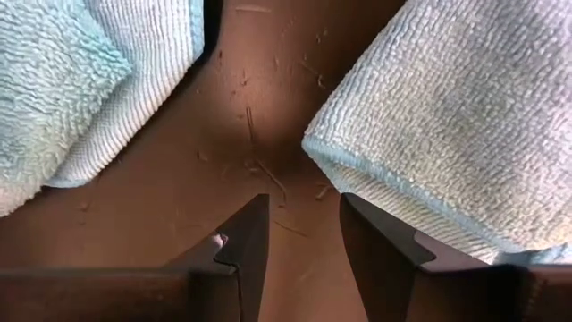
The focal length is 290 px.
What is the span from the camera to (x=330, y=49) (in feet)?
0.371

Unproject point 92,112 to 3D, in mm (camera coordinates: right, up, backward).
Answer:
(-70, 18, -107)

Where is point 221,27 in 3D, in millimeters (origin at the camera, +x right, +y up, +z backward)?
(-24, 53, -116)

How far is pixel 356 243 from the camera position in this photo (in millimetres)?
91

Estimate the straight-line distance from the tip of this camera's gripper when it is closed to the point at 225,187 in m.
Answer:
0.043

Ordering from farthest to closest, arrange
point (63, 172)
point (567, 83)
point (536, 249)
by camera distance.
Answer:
point (63, 172) → point (536, 249) → point (567, 83)

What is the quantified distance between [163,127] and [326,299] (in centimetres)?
11.1

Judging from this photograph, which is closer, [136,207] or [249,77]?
[249,77]

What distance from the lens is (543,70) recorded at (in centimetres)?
8.3

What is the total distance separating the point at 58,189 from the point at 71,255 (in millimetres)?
37

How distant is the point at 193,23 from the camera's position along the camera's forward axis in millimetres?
103

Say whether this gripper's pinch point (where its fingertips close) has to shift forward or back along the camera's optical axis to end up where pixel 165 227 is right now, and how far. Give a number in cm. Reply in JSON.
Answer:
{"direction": "forward", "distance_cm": 3.2}

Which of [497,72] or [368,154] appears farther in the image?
[368,154]

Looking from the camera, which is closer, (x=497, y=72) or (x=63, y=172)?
(x=497, y=72)

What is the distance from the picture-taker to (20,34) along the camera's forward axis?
0.094 m

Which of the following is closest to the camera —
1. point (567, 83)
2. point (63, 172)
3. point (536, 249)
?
point (567, 83)

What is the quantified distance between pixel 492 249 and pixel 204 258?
0.343 feet

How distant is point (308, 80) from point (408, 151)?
4.7 centimetres

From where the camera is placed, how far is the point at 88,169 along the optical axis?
12.8 centimetres

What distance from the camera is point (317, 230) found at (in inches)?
5.20

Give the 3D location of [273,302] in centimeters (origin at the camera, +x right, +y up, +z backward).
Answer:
(-0.3, -7.1, -14.5)

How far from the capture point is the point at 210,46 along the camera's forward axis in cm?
11.8

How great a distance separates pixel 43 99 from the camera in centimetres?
10.0

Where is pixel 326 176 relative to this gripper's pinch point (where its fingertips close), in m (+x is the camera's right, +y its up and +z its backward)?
(0.009, 0.012, -0.013)

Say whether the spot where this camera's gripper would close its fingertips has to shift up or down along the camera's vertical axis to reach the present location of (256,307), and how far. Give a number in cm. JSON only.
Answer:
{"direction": "down", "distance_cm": 2.2}

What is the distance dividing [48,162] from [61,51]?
0.145ft

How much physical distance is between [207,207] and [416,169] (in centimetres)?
9.1
